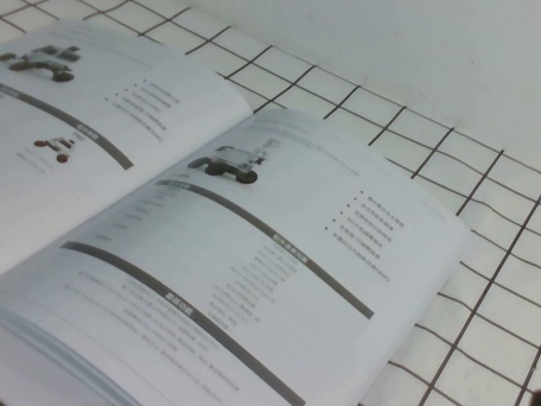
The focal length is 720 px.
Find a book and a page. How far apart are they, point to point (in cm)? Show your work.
Book: pixel (144, 247), depth ≈ 42.8 cm
Page: pixel (243, 293), depth ≈ 42.2 cm
Difference in the image plane ≈ 6.6 cm
Depth difference = 42.8 - 42.2 = 0.6 cm
Total distance = sqrt(difference in the image plane^2 + depth difference^2) = sqrt(6.6^2 + 0.6^2) = 6.6 cm
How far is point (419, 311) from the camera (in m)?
0.470
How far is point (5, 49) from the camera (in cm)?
59.0
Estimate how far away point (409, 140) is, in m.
0.612
